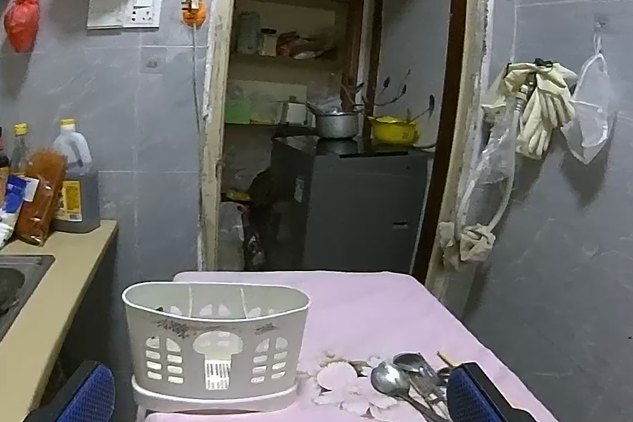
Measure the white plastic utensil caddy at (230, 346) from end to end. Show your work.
Actual span ≈ 17.2 cm
Opposite edges: (131, 346), (300, 346)
Apparent span = 300 - 131 = 169 px
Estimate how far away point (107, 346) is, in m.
1.050
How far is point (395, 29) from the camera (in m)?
1.699
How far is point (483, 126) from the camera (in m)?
1.016
